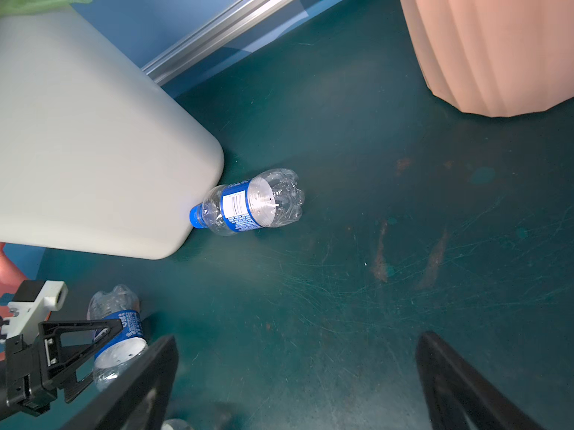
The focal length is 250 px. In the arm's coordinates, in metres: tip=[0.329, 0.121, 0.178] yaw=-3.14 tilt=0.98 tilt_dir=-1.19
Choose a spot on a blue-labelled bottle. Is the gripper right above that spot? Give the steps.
Blue-labelled bottle: pixel (262, 201)
Spot straight below the gripper: (372, 333)
Offset right in the picture ≈ -0.088 m
Offset up in the picture ≈ 0.119 m
Picture right, in the arm's axes = (cos(yaw), sin(yaw)) = (cos(-3.14), sin(-3.14)) = (-1.000, -0.002)
Picture up, in the arm's axes = (-sin(yaw), cos(yaw)) = (0.002, -1.000)
Move = offset right × picture right + offset up × picture up = -0.088 × (-1.000, -0.002) + 0.119 × (0.002, -1.000) = (0.088, -0.119) m
New position = tip + move = (0.329, 0.121) + (0.088, -0.119) = (0.417, 0.002) m
Length of the move = √(0.088² + (-0.119)²) = 0.148 m
Lined up (within 0.02 m)? 0.148 ≥ 0.02, so no
